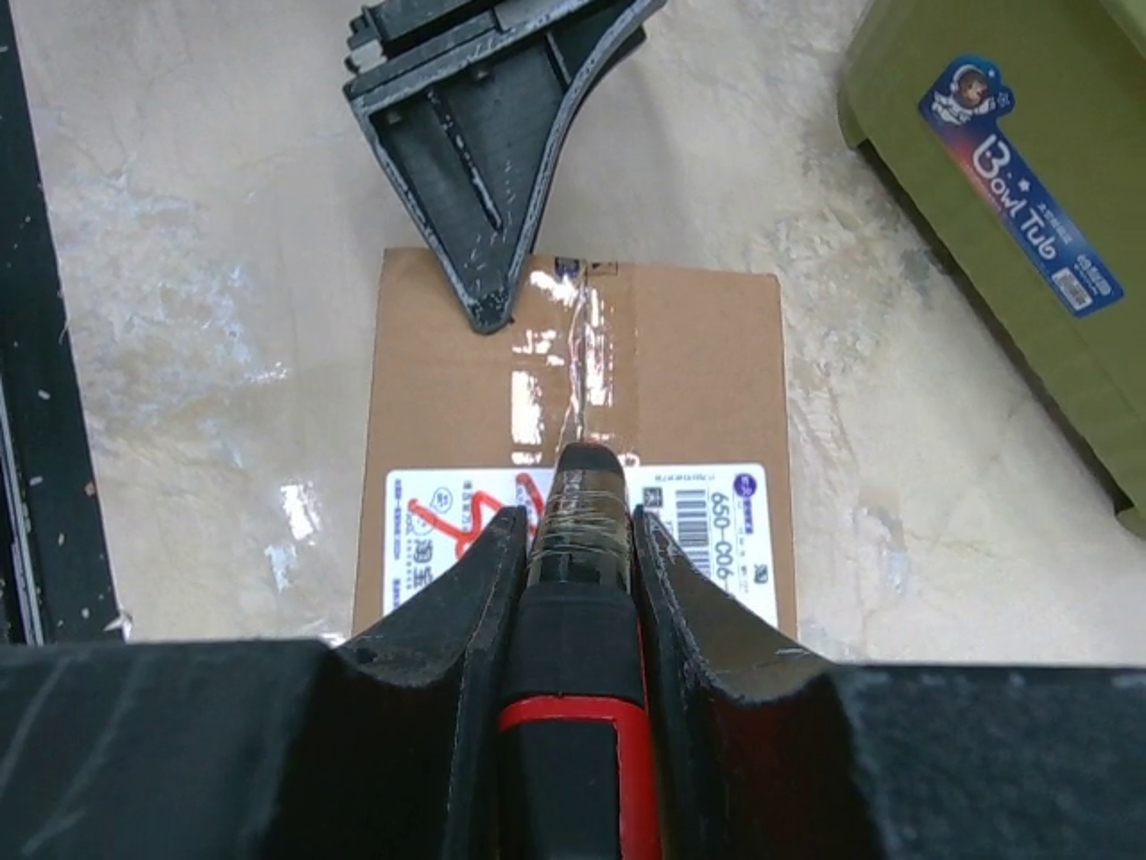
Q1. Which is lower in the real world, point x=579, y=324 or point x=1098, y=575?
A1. point x=1098, y=575

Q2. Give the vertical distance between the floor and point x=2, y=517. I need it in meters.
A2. 0.000

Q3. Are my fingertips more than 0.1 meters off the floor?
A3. yes

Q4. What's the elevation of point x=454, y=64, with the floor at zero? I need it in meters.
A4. 0.148

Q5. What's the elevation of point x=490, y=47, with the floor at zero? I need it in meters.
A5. 0.151

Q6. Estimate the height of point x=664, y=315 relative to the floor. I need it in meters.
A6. 0.097

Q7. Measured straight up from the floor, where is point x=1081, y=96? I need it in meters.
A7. 0.128

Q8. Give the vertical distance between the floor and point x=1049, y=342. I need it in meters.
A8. 0.044

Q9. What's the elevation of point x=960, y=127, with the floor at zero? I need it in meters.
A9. 0.078

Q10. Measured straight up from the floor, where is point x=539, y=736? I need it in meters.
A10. 0.239

